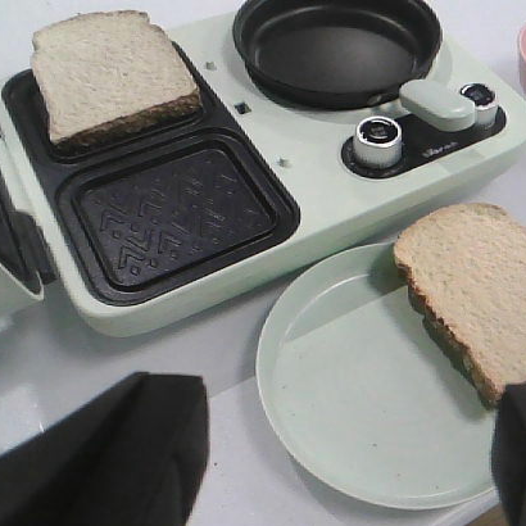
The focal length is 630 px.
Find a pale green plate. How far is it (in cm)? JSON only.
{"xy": [366, 400], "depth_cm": 38.9}
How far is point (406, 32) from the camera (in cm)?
53.3
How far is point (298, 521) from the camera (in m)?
0.349
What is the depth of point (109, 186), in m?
0.422
